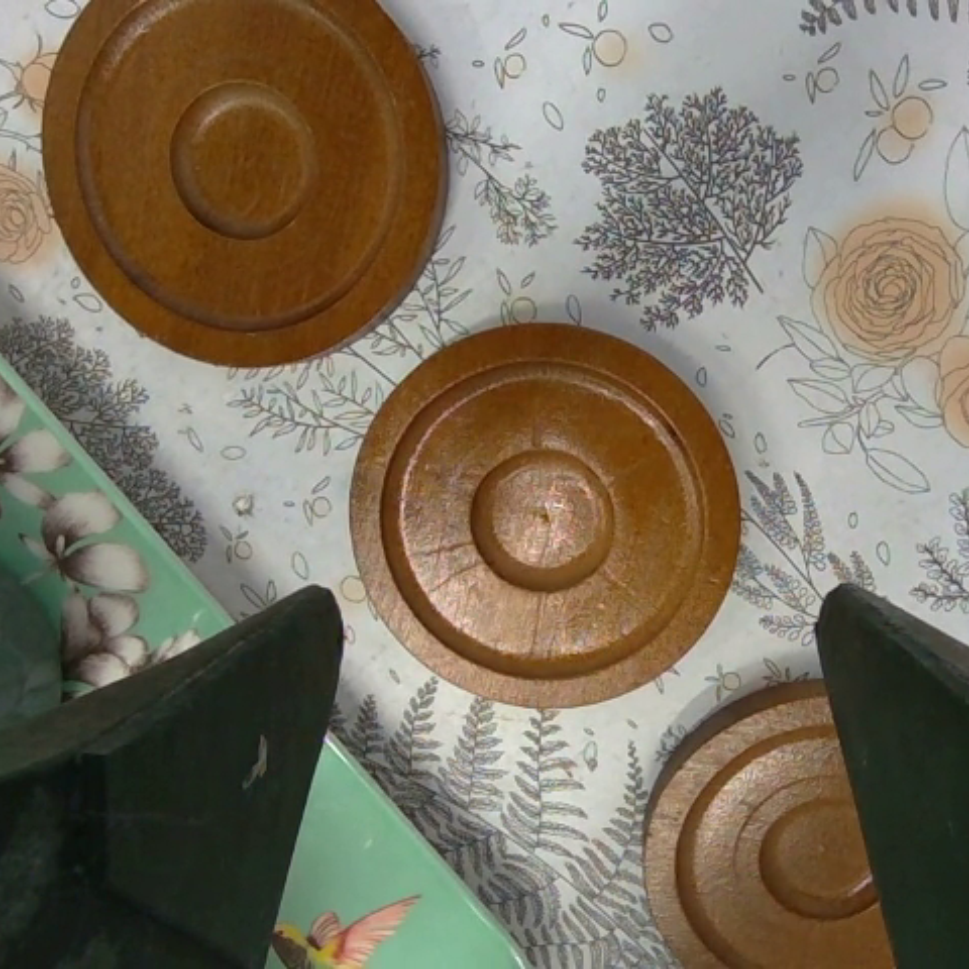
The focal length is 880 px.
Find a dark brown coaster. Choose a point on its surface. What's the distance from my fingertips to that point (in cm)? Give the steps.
Where the fingertips would meet: pixel (578, 602), depth: about 14.9 cm
Dark brown coaster: pixel (542, 495), depth: about 24.8 cm
Forward = object depth - fingertip depth = 24.8 - 14.9 = 9.9 cm
Right of the fingertips: about -1.1 cm
Down from the fingertips: about -1.8 cm
Total distance = sqrt(forward^2 + right^2 + down^2) = sqrt(9.9^2 + (-1.1)^2 + (-1.8)^2) = 10.1 cm
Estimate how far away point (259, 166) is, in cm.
23.6
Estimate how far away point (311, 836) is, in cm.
27.5
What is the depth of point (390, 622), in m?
0.253
